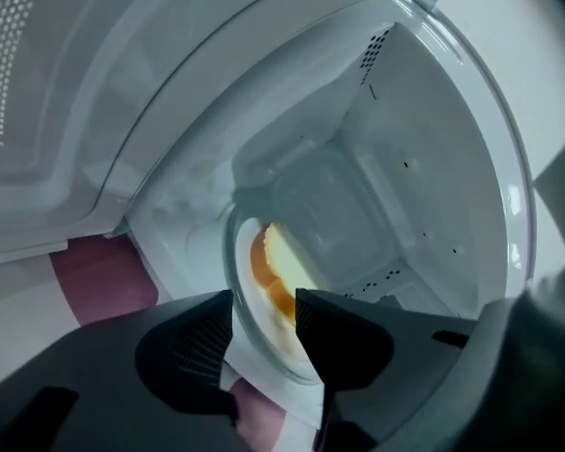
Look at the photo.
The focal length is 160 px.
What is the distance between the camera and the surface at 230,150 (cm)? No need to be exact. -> about 8 cm
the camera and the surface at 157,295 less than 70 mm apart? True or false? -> false
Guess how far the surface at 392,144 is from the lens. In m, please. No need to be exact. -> about 0.15 m
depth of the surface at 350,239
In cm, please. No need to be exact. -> about 32 cm
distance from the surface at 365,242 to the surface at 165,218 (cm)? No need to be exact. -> about 34 cm
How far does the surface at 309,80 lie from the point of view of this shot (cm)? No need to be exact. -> about 6 cm
